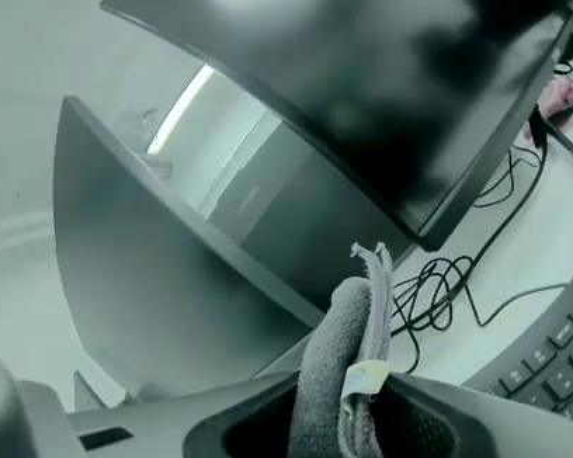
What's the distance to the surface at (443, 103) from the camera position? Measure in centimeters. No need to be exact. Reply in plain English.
The surface at (443, 103) lies at roughly 11 cm from the camera.
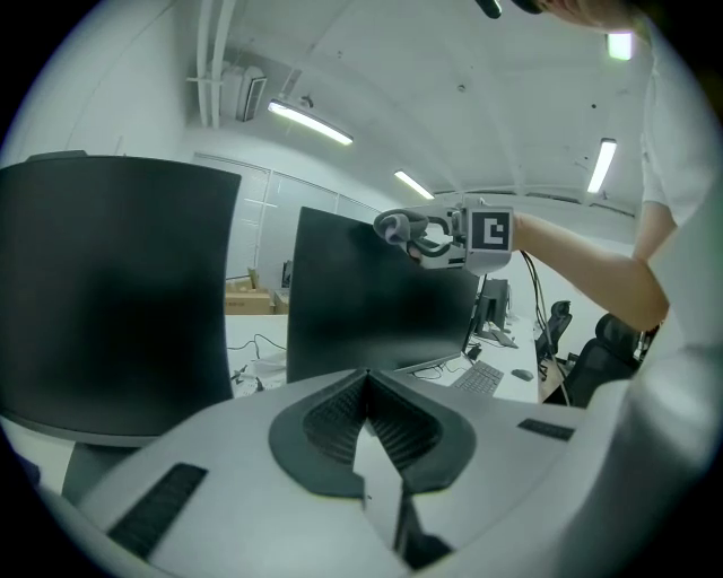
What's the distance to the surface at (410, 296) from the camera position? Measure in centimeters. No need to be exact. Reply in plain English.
The surface at (410, 296) lies at roughly 36 cm from the camera.
